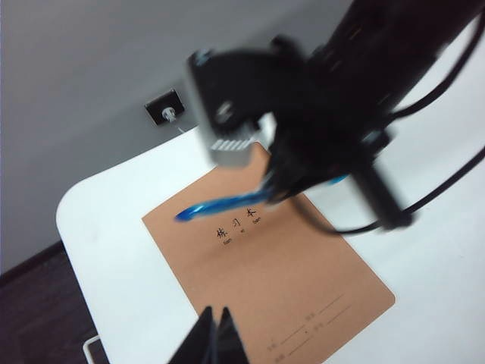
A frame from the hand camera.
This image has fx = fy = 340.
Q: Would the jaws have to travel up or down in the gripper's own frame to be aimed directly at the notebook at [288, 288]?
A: down
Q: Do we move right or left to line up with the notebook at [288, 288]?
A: right
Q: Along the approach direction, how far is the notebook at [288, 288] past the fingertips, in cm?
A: 20.8 cm
